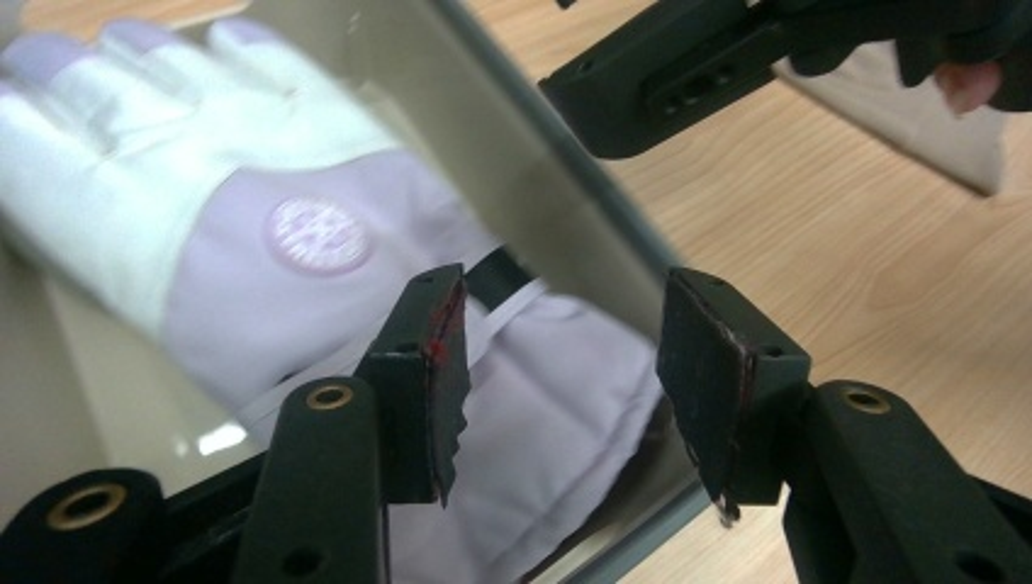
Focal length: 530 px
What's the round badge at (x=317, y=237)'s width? The true width of the round badge at (x=317, y=237) is 1.1 inches.
